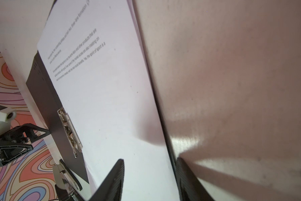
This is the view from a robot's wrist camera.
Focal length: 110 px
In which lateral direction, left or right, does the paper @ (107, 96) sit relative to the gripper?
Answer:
left
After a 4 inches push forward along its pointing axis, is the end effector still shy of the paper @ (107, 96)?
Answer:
no
